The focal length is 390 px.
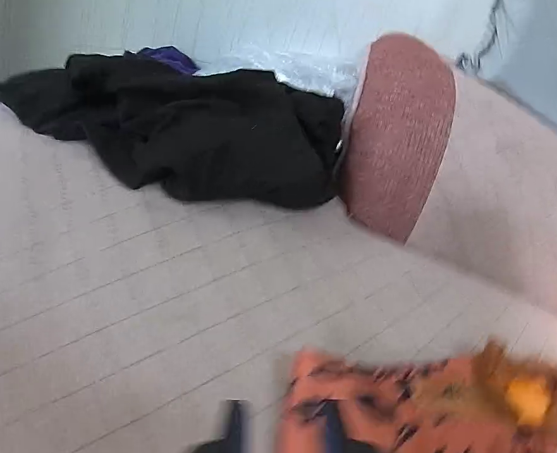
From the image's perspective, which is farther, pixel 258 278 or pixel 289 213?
pixel 289 213

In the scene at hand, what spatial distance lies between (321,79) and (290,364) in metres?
0.424

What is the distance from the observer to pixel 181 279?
291mm

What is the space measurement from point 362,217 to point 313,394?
0.953ft

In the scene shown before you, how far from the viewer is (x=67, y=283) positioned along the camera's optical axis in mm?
256

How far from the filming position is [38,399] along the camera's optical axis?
182 millimetres

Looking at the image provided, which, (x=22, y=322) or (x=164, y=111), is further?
(x=164, y=111)

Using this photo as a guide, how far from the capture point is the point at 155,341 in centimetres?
24.1

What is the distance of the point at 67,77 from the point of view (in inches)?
17.68

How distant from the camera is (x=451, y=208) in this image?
1.474ft

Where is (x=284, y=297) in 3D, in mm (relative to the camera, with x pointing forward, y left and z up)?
(309, -5, -57)

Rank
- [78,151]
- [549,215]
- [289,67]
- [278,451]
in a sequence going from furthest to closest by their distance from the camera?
[289,67]
[549,215]
[78,151]
[278,451]

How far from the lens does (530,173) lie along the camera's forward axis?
1.436ft

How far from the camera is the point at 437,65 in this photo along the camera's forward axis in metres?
0.482

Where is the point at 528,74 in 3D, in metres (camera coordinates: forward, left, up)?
(0.483, -0.378, 0.260)

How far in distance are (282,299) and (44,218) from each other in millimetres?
220

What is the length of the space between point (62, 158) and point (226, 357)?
0.275m

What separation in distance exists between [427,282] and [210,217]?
239 millimetres

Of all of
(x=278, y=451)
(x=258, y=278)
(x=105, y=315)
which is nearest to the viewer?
(x=278, y=451)

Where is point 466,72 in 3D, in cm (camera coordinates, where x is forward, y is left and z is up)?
(52.3, -28.5, 25.4)

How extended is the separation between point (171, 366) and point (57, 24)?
2.707ft

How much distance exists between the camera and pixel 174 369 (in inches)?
9.03

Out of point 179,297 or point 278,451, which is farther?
point 179,297
